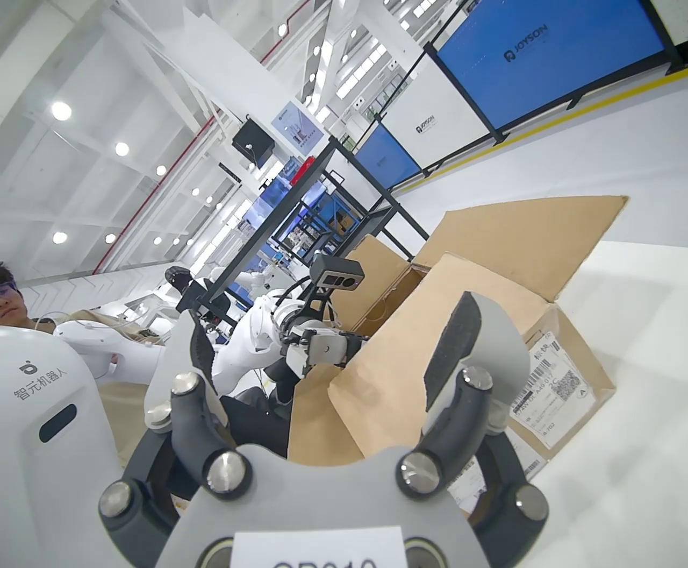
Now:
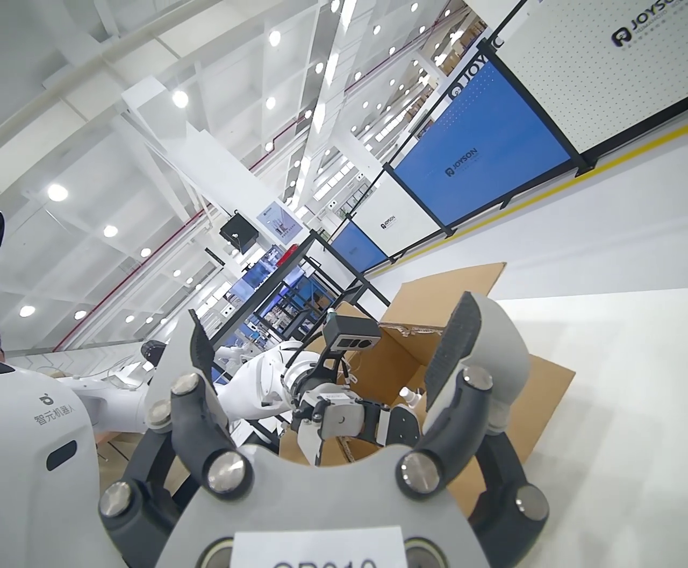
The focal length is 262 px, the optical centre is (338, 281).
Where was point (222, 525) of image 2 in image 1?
on the gripper
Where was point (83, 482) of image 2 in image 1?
[89, 444]
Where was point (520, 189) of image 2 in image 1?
[597, 83]
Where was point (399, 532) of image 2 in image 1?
on the gripper
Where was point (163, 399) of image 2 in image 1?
on the gripper
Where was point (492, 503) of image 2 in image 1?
on the gripper
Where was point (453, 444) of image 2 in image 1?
on the gripper
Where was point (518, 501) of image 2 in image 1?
on the gripper
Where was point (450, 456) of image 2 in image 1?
on the gripper
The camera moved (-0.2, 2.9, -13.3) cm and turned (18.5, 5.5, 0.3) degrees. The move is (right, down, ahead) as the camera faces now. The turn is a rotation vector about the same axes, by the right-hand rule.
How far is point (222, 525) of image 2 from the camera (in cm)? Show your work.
Match in image 1: it moves with the camera, so can't triangulate
Depth by eye: about 5.0 cm
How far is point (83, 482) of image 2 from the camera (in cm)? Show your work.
Match in image 1: (89, 444)
Lens distortion: too large to triangulate
Depth by eye: about 35.7 cm
